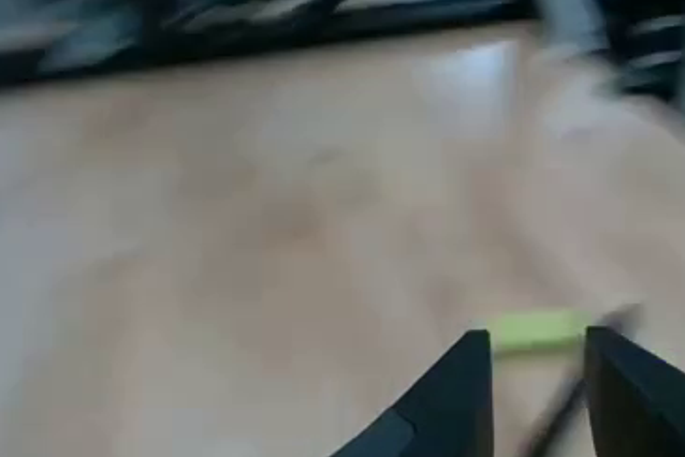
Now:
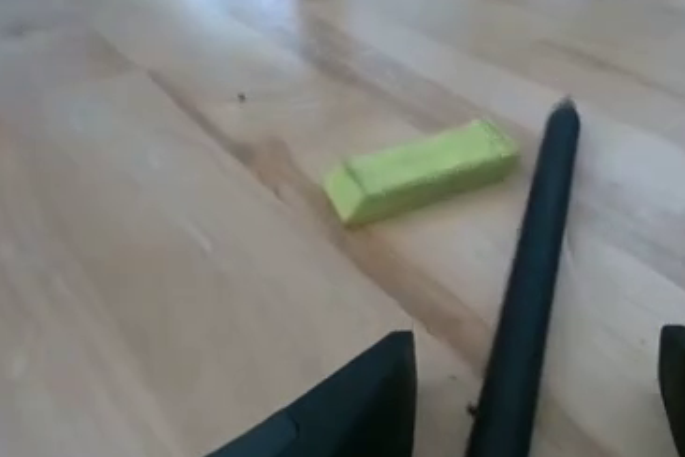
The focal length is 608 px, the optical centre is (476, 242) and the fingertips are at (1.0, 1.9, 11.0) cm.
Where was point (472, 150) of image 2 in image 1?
[552, 332]
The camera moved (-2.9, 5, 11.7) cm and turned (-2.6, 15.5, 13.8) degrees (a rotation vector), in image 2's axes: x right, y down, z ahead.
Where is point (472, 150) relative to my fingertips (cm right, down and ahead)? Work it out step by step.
Same point in image 1: (552, 332)
Lens distortion: small
Corrected for the turn = (552, 332) rotated by (2.6, -15.5, -13.8) degrees = (404, 303)
Parallax in y = 303 - 150 = 153 px
Pixels from centre = 303 - 242 = 61 px
Depth = (focal length * move down - pixels from centre * move ahead) / parallax = (608 * 5 - 61 * 11.7) / 153 = (3040 - 713.7) / 153 = 2326.3 / 153 = 15.2 cm
Right of the camera = (x - centre x) * depth / focal length = (472 - 476) * 15.2 / 608 = -0.1 cm
Down from the camera = (y - centre y) * depth / focal length = (150 - 242) * 15.2 / 608 = -2.3 cm
From the fingertips = (right, down, depth) - fingertips = (-0.1, -2.3, 15.2) - (1.0, 1.9, 11.0) = (-1.1, -4.2, 4.2) cm
Would the fingertips close on that exact spot? no
